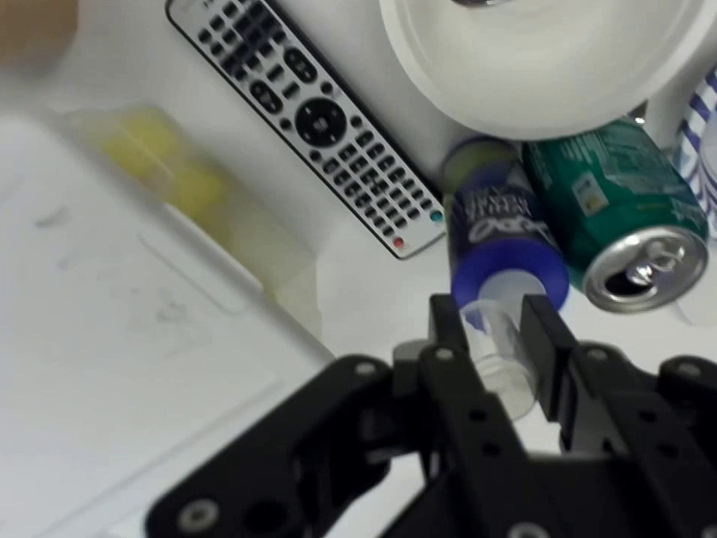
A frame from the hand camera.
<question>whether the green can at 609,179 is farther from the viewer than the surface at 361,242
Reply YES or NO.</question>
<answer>NO</answer>
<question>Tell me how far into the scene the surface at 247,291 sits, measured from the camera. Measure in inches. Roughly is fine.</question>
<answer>10 inches</answer>
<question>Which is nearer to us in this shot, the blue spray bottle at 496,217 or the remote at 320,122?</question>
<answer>The blue spray bottle</answer>
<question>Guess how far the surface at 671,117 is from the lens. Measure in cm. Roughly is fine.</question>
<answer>31 centimeters</answer>
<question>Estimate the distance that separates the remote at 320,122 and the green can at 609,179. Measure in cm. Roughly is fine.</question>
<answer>16 centimeters</answer>
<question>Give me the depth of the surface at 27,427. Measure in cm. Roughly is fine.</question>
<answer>33 centimeters</answer>
